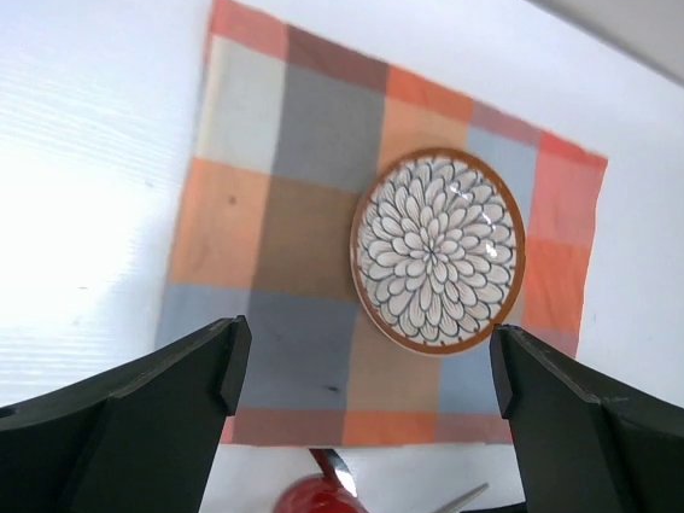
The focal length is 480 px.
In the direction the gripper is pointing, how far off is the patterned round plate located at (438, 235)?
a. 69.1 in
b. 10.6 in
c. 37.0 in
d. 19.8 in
b

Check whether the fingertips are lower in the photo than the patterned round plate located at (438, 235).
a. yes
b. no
a

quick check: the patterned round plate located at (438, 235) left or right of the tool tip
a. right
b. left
a

